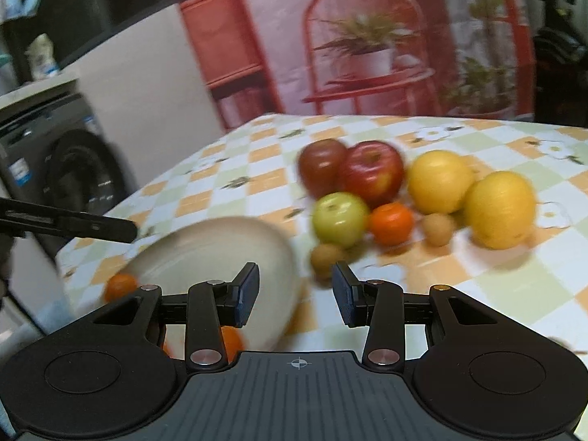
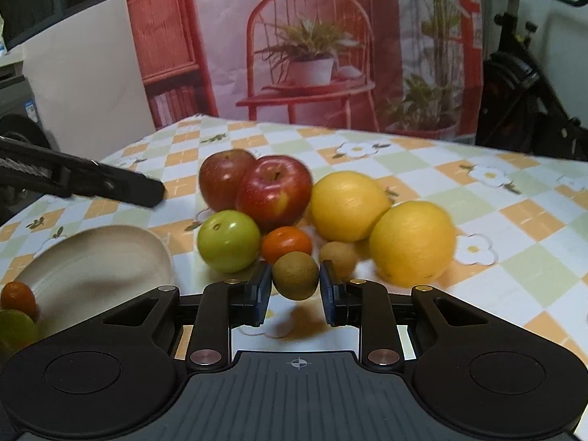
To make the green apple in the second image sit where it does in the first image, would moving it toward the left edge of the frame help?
no

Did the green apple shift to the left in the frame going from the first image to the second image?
yes

